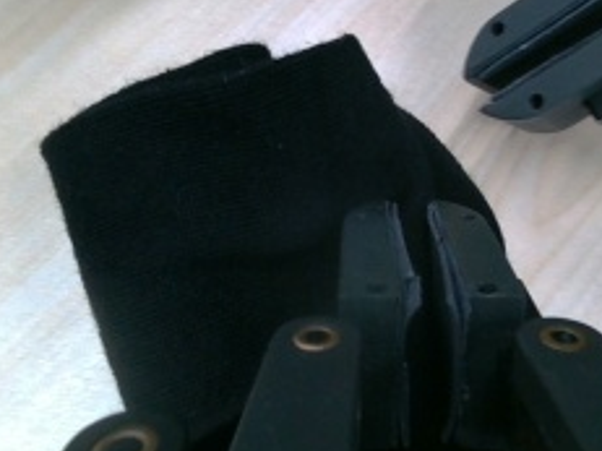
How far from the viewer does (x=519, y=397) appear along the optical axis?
0.070 m

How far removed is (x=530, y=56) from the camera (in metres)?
0.112

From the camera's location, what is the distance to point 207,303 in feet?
0.322

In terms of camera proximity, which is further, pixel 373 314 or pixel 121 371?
pixel 121 371

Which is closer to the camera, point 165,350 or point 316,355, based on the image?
point 316,355

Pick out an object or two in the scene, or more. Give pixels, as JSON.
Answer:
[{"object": "black knitted cloth", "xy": [191, 202]}]

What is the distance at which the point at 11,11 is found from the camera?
0.138 meters

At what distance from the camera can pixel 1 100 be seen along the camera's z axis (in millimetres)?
132

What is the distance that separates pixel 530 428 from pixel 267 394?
32 mm

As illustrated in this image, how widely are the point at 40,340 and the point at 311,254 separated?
0.201ft

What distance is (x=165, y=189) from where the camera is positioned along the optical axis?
0.097 m

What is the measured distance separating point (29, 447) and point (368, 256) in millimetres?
80

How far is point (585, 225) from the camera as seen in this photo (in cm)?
13.2

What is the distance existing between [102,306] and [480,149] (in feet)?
0.301

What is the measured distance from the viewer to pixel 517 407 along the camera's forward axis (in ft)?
0.231

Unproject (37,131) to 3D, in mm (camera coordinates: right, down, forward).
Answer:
(-58, -21, 131)

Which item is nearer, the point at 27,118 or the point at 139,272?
the point at 139,272

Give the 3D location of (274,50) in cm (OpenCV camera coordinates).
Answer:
(-0.6, -4.3, 13.9)
